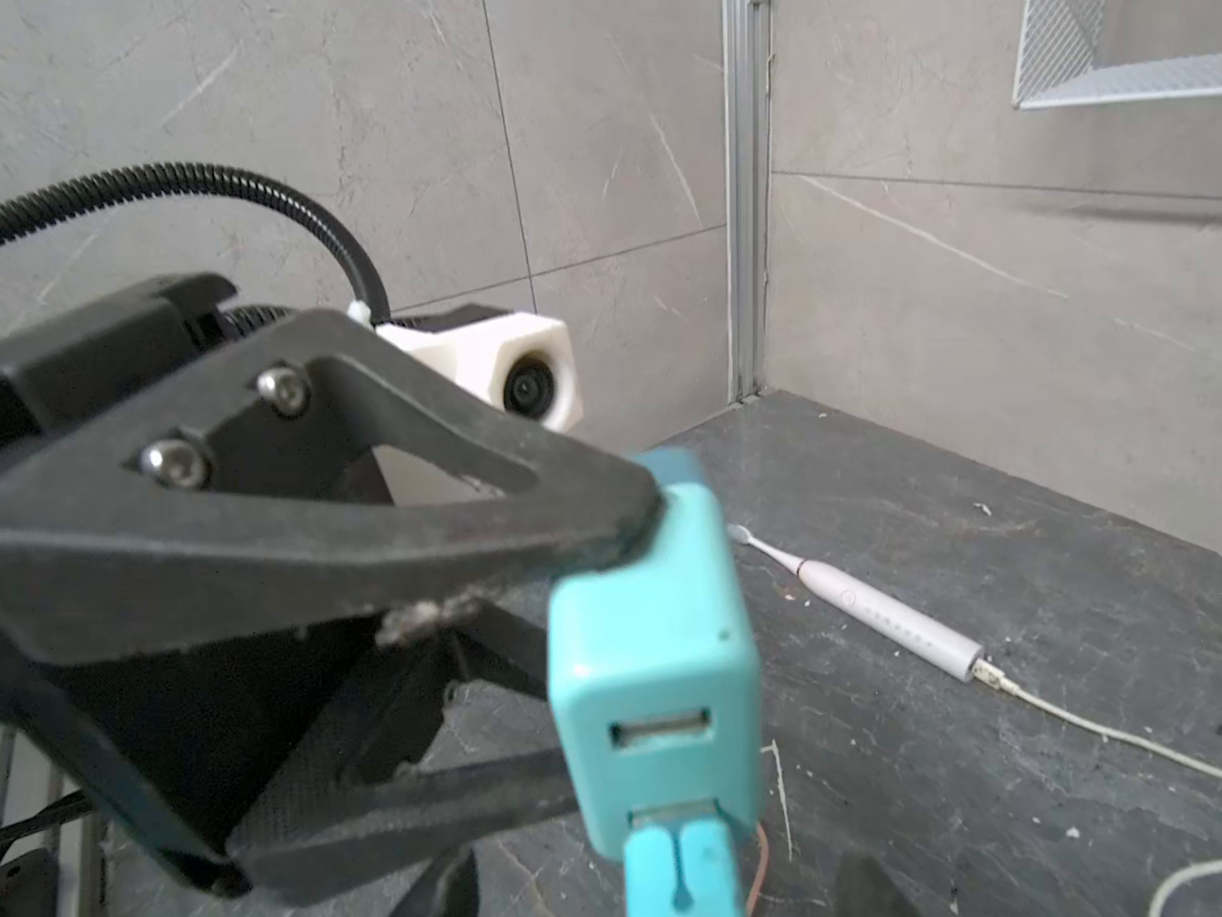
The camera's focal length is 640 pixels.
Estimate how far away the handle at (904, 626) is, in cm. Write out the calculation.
Physical size ≈ 13.2 cm
Endpoints: (798, 571), (973, 663)
Apparent size = √((973 - 798)² + (663 - 571)²) = 198 px
Distance = focal length · physical size / apparent size = 640 · 13.2 / 198 = 42.7 cm
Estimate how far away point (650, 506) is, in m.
0.09
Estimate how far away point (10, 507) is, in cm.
7.3
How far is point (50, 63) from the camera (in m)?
0.40
